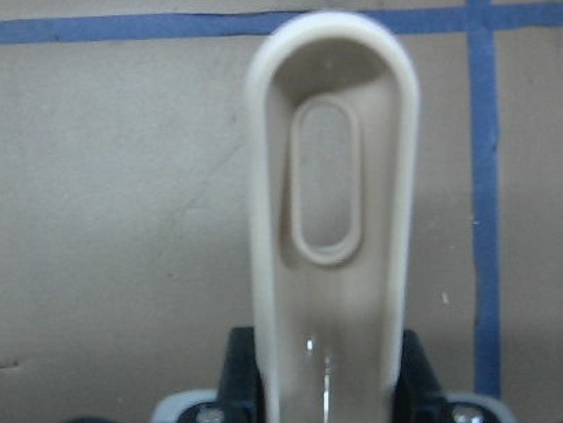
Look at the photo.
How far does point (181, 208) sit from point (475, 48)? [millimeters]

That's roughly 131 mm.

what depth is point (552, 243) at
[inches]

It's about 9.7 in away.

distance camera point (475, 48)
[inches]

Depth: 9.8 in.

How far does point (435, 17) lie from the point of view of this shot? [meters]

Depth: 0.250 m.

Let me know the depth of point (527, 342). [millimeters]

Point (527, 342) sits about 247 mm away.

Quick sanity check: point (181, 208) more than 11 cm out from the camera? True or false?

true

